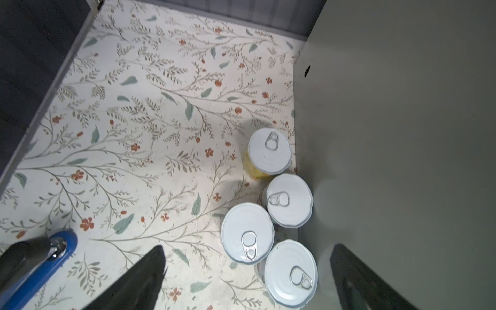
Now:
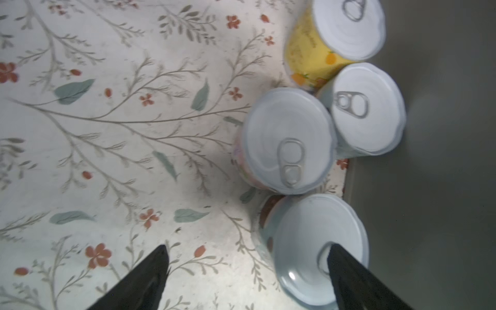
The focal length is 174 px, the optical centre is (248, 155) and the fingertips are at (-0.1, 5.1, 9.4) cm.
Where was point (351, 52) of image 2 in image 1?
[274, 169]
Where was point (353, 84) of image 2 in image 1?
[278, 187]
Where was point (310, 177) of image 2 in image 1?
[262, 251]
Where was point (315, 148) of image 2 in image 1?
[261, 233]
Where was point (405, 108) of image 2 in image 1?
[312, 194]
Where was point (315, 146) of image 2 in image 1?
[261, 232]
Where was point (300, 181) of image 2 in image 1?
[256, 255]
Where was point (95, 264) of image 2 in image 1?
out of view
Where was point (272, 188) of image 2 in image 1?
[242, 261]
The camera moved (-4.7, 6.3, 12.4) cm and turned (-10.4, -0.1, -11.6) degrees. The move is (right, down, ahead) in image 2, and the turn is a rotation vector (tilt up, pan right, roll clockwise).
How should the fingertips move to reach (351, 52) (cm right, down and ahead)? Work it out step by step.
Same point in image 1: (274, 169)
Lens distortion: small, but non-square pixels can throw off triangulation
Depth ≈ 15.2 cm
Right of the camera ≈ 9.0 cm
Down from the camera ≈ -8.4 cm
From the fingertips = (right, down, depth) − fingertips = (9.0, -8.4, 15.2) − (-0.1, 5.1, 9.4) = (9.1, -13.5, 5.8) cm
Between the fingers? no
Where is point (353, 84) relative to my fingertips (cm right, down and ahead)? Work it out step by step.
Same point in image 1: (278, 187)
Lens distortion: small
Corrected for the turn = (278, 187) rotated by (10.4, 0.1, 11.6) degrees = (274, 161)
Disparity in x = 274 − 353 = -79 px
Pixels from centre = 274 − 248 = 26 px
Depth = (focal length × move right − pixels from centre × move ahead) / disparity = (174 × (-4.7) − 26 × 12.4) / (-79) = (-817.8 − 322.4) / (-79) = -1140.2 / (-79) = 14.4 cm
Right of the camera ≈ 8.7 cm
Down from the camera ≈ -5.5 cm
From the fingertips = (right, down, depth) − fingertips = (8.7, -5.5, 14.4) − (-0.1, 5.1, 9.4) = (8.8, -10.6, 5.0) cm
Between the fingers? no
